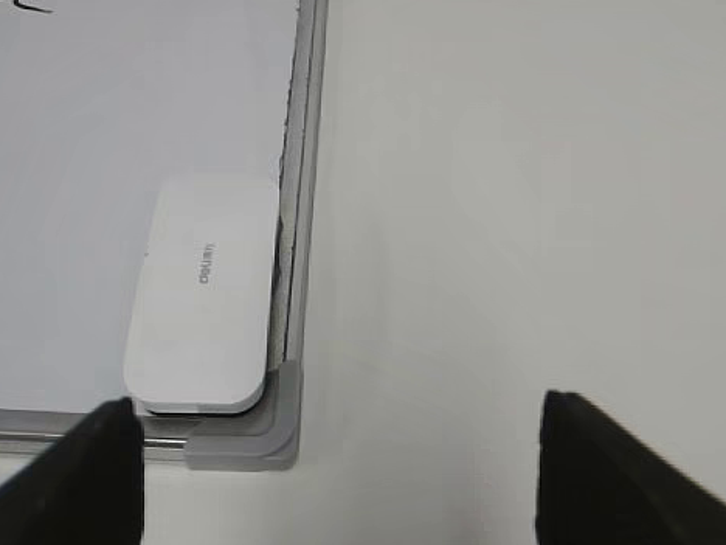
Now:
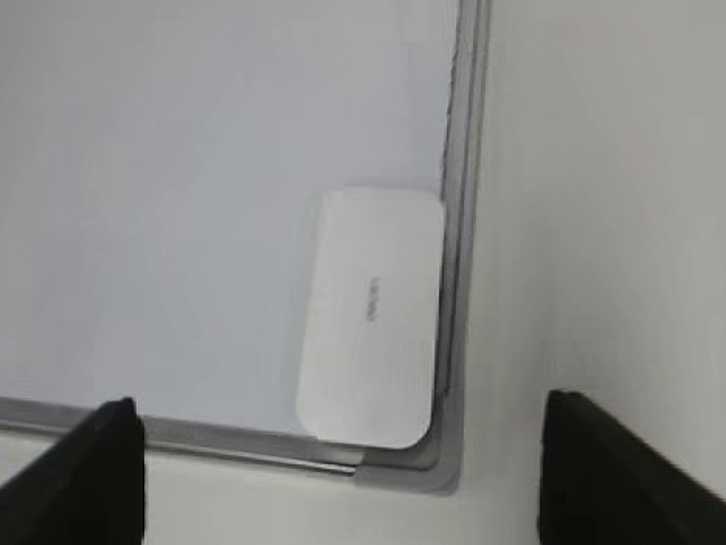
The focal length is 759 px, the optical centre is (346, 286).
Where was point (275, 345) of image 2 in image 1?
[101, 326]
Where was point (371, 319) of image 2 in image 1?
[203, 281]
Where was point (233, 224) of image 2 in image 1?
[63, 217]
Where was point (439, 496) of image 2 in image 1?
[278, 470]
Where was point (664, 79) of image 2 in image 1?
[479, 104]
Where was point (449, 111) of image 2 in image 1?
[286, 122]
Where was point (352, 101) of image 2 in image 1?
[193, 115]
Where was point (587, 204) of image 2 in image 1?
[416, 199]
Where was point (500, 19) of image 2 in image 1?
[333, 57]
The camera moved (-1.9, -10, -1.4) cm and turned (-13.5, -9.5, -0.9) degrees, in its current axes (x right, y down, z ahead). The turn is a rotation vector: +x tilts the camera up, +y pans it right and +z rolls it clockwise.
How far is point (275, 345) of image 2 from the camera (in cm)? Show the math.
Match in image 1: (101, 326)
Lens distortion: small
Corrected for the turn = (101, 326) rotated by (13.5, 9.5, 0.9) degrees = (233, 144)
Disparity in y = 144 − 345 = -201 px
Pixels from centre = 144 − 286 = -142 px
Depth = (focal length × move down − pixels from centre × move ahead) ÷ disparity = (759 × (-10) − (-142) × (-1.4)) ÷ (-201) = (-7590 − 198.8) ÷ (-201) = -7788.8 ÷ (-201) = 38.8 cm
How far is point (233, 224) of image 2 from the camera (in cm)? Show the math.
Match in image 1: (63, 217)
Lens distortion: small
Corrected for the turn = (63, 217) rotated by (13.5, 9.5, 0.9) degrees = (192, 33)
Disparity in y = 33 − 224 = -191 px
Pixels from centre = 33 − 286 = -253 px
Depth = (focal length × move down − pixels from centre × move ahead) ÷ disparity = (759 × (-10) − (-253) × (-1.4)) ÷ (-191) = (-7590 − 354.2) ÷ (-191) = -7944.2 ÷ (-191) = 41.6 cm
